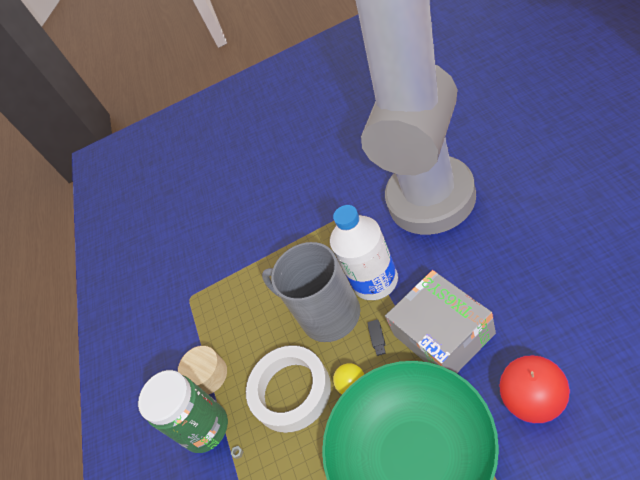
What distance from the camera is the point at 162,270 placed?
0.992 meters

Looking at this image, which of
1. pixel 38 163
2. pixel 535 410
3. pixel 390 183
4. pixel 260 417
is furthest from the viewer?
pixel 38 163

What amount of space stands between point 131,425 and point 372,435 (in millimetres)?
349

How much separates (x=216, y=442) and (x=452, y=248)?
410 mm

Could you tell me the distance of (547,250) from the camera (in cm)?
78.9

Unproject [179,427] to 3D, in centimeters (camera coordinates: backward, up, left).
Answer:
(-70.2, -22.1, 16.5)

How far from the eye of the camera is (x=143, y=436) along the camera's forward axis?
815mm

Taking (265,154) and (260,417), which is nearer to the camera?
(260,417)

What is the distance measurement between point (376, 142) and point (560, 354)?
0.337m

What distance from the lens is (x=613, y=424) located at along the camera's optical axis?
64.0 centimetres

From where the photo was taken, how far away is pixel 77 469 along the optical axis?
5.968 feet

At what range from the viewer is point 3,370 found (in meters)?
2.162

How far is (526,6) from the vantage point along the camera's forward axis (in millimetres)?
1099

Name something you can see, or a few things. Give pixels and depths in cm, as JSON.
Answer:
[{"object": "USB stick", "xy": [377, 337], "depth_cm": 78.2}, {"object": "cylinder", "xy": [204, 368], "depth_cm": 80.9}]

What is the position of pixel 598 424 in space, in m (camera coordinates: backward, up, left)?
(-0.645, -0.200, -0.301)

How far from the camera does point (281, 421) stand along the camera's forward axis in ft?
2.416

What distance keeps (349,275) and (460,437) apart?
0.799ft

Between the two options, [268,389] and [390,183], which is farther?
[390,183]
